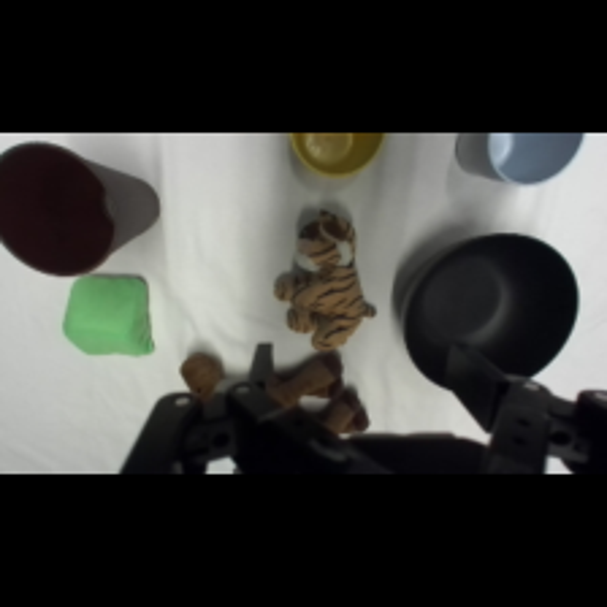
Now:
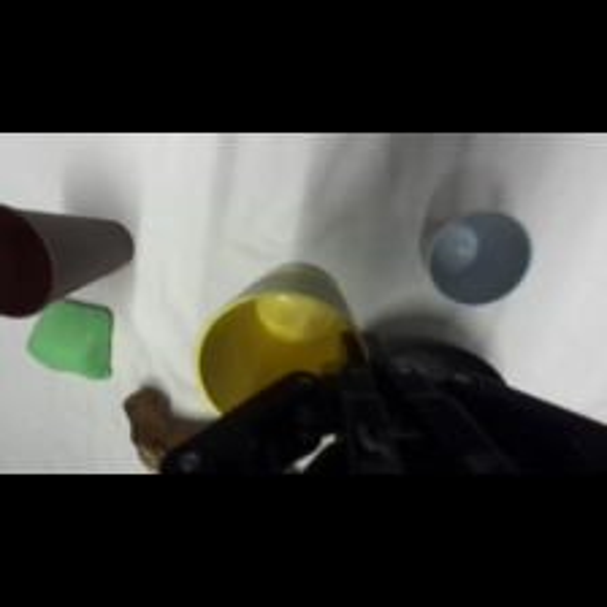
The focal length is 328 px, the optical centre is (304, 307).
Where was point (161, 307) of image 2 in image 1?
[199, 264]
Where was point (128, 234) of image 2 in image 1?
[152, 190]
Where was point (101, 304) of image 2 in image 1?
[132, 273]
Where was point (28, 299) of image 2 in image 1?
[77, 259]
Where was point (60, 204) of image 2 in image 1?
hidden
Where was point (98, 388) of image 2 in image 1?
[143, 365]
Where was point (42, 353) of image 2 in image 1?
[81, 334]
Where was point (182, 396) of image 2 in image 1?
[235, 355]
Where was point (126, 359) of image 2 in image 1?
[168, 327]
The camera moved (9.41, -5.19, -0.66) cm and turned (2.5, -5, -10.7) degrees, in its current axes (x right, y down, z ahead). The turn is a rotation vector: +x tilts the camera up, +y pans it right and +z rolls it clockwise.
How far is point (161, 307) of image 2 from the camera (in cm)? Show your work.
In image 1: (199, 264)
Lens distortion: small
Corrected for the turn = (199, 264) rotated by (-2.5, 5, 10.7) degrees = (238, 264)
Shift in x = 238 - 161 = 77 px
Pixels from centre = 238 - 304 = -66 px
Depth = (focal length * move right - pixels from centre * move ahead) / shift = (328 * 9.41 - (-66) * (-0.66)) / 77 = (3086.48 - 43.56) / 77 = 3042.92 / 77 = 39.5 cm
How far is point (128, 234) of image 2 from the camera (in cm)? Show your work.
In image 1: (152, 190)
Lens distortion: small
Corrected for the turn = (152, 190) rotated by (-2.5, 5, 10.7) degrees = (209, 187)
Shift in x = 209 - 128 = 81 px
Pixels from centre = 209 - 304 = -95 px
Depth = (focal length * move right - pixels from centre * move ahead) / shift = (328 * 9.41 - (-95) * (-0.66)) / 81 = (3086.48 - 62.7) / 81 = 3023.78 / 81 = 37.3 cm
